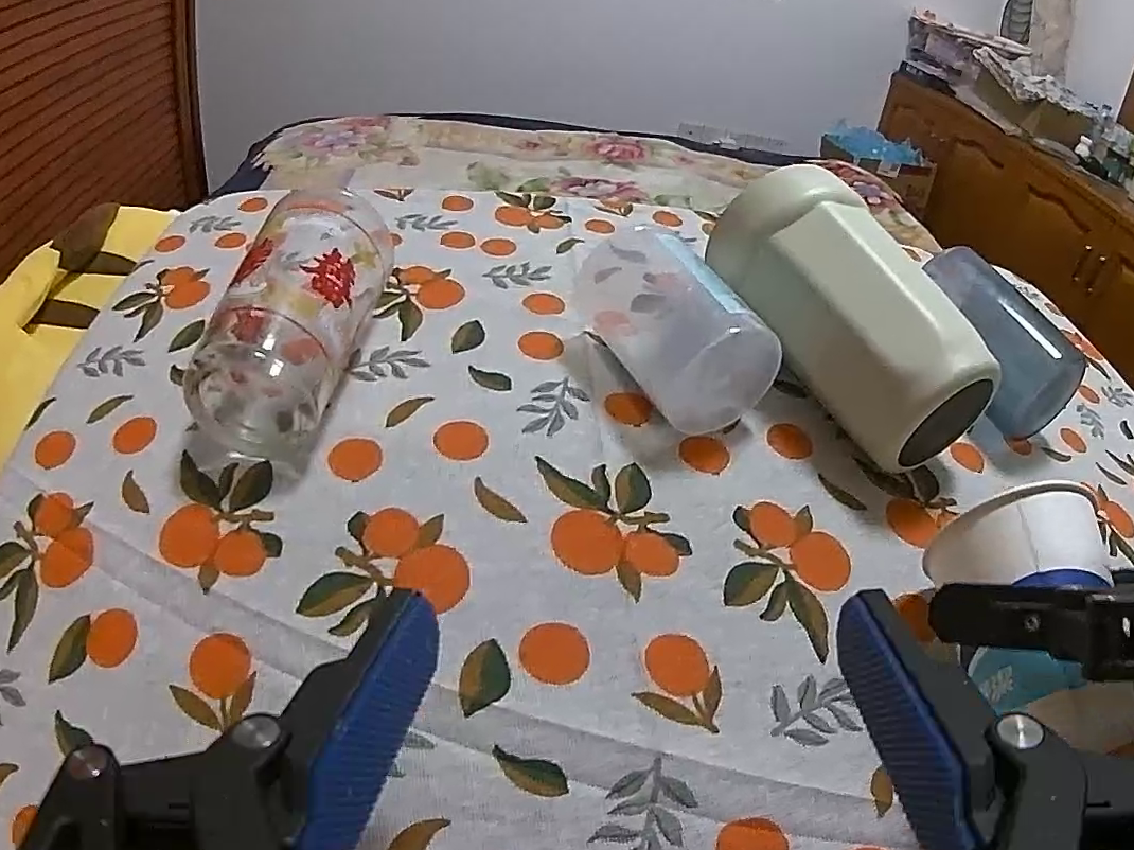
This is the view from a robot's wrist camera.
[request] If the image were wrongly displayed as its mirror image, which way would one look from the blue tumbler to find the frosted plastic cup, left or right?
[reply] Right
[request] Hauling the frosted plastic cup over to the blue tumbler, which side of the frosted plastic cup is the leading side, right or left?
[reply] Right
